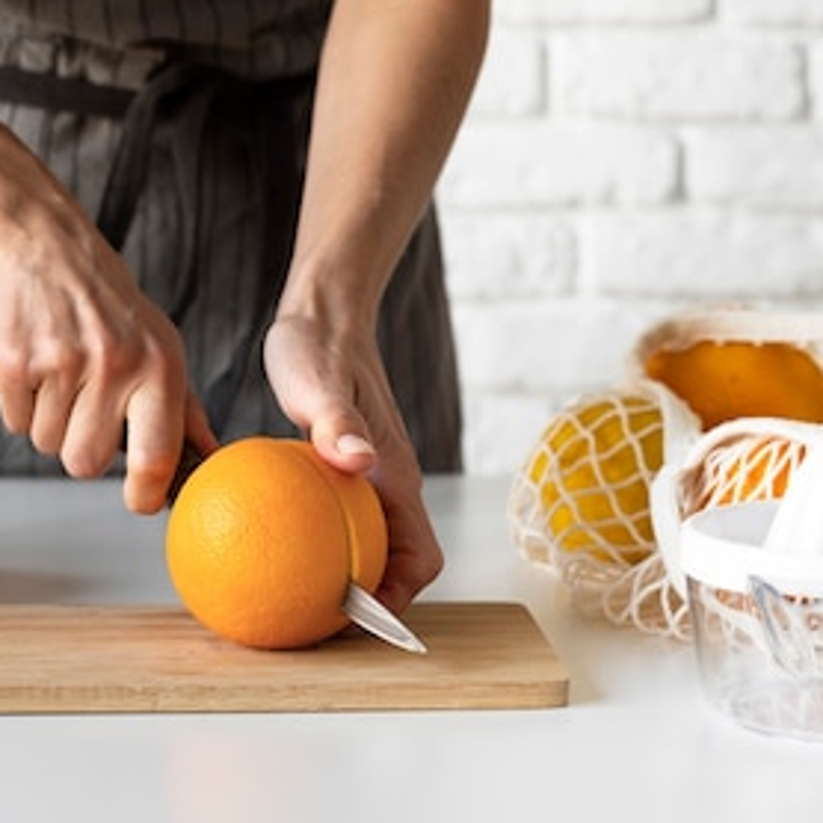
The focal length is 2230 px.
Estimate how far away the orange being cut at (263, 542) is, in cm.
89.6
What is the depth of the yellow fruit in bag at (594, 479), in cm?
105.2
